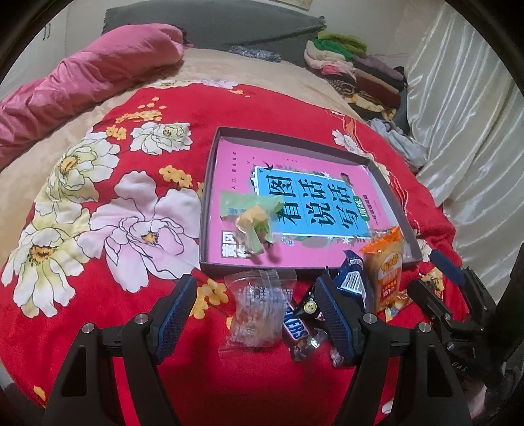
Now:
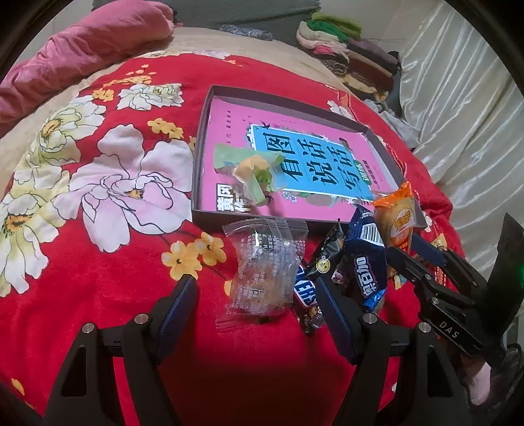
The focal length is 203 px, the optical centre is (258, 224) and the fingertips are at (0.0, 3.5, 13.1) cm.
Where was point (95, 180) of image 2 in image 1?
[114, 222]
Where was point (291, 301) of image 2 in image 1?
[281, 337]
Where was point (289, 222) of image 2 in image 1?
[280, 273]
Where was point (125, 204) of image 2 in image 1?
[143, 251]
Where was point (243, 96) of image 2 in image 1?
[248, 137]
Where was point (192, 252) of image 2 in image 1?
[200, 295]
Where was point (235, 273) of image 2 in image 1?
[234, 314]
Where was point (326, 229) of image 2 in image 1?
[314, 276]
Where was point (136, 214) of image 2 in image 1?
[153, 261]
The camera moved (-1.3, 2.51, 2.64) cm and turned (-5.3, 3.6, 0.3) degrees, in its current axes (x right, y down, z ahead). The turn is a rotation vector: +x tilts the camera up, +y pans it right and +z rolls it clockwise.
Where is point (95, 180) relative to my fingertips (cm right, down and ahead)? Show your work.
In image 1: (114, 222)
Lens distortion: too large to triangulate
Depth by eye ≈ 14.9 cm
Right of the camera ≈ -16.0 cm
Down from the camera ≈ -4.3 cm
Offset = (right, down, depth) - fingertips = (-16.0, -4.3, 14.9) - (0.0, 3.5, 13.1) = (-16.0, -7.8, 1.8) cm
Between the fingers? no
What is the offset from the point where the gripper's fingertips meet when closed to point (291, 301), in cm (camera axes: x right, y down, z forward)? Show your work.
In image 1: (281, 337)
Lens distortion: large, but it mostly cancels out here
Corrected for the turn = (281, 337) rotated by (5.3, -3.6, -0.3) degrees = (268, 313)
Disparity in x = 268 - 291 = -23 px
Pixels from centre = 268 - 258 = 10 px
Depth = (focal length × move right - pixels from centre × move ahead) / disparity = (203 × (-1.3) - 10 × 2.64) / (-23) = (-263.9 - 26.4) / (-23) = -290.3 / (-23) = 12.6 cm
Right of the camera ≈ 2.2 cm
Down from the camera ≈ 5.1 cm
Offset = (right, down, depth) - fingertips = (2.2, 5.1, 12.6) - (0.0, 3.5, 13.1) = (2.2, 1.6, -0.5) cm
Between the fingers? maybe
